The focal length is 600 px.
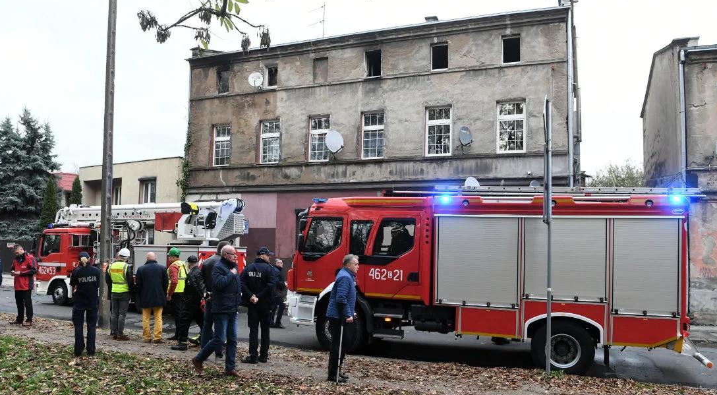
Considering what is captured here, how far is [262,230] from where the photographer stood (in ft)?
77.7

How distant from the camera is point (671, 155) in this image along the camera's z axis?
20189mm

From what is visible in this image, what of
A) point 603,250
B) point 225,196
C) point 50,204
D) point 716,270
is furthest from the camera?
point 50,204

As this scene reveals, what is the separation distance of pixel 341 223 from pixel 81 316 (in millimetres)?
4683

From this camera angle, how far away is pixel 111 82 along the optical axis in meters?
13.0

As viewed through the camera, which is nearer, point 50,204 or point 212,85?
point 212,85

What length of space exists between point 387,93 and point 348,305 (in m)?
15.0

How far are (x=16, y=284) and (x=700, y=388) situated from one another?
519 inches

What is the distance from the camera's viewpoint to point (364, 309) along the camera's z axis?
1069cm

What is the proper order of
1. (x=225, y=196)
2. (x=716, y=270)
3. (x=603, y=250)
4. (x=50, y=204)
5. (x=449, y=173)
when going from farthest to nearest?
(x=50, y=204) → (x=225, y=196) → (x=449, y=173) → (x=716, y=270) → (x=603, y=250)

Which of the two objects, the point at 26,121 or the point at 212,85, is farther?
the point at 26,121

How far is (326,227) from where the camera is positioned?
37.7ft

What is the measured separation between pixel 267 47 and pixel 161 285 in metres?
5.99

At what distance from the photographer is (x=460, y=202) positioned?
10.4 meters

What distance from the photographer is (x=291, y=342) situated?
40.5 ft

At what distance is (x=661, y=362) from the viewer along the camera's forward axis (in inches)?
445

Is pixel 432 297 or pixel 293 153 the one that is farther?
pixel 293 153

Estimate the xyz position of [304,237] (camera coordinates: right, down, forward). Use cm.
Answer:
(-103, 77, 1159)

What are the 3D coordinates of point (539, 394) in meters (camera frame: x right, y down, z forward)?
(2.36, 2.56, 7.88)

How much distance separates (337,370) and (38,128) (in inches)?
1392

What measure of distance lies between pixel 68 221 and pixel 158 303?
1026cm

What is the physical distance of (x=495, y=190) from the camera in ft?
34.7

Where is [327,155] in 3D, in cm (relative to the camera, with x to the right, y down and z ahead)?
(-118, -162, 2319)
